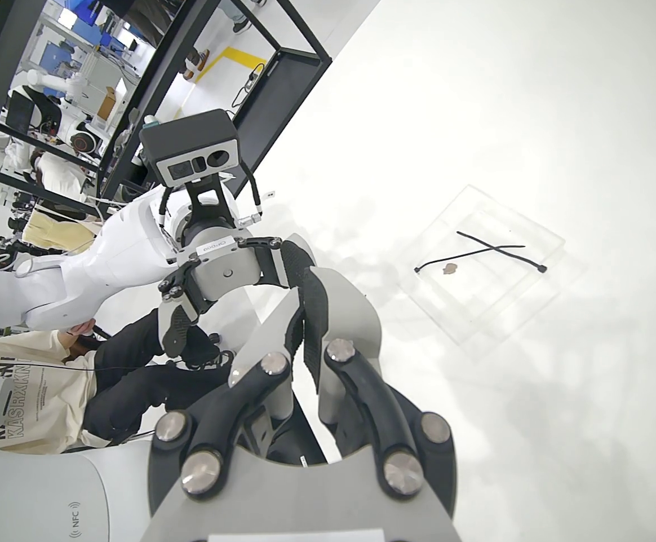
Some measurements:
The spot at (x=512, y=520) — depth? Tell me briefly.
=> Maybe 20.4 centimeters.
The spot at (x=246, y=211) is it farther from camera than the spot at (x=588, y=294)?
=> yes
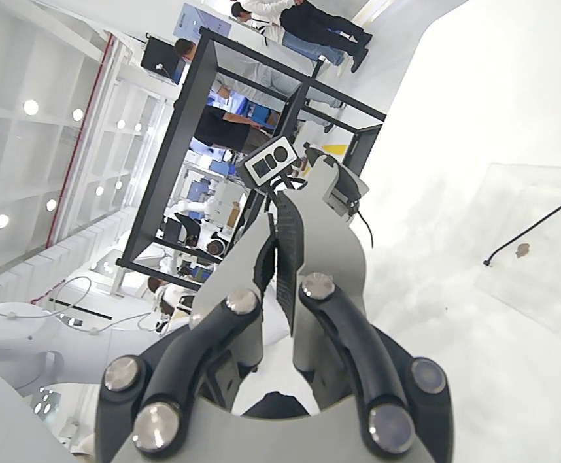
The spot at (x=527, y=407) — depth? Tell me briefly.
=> Maybe 24.4 centimeters.
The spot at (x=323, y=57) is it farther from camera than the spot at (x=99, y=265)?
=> no
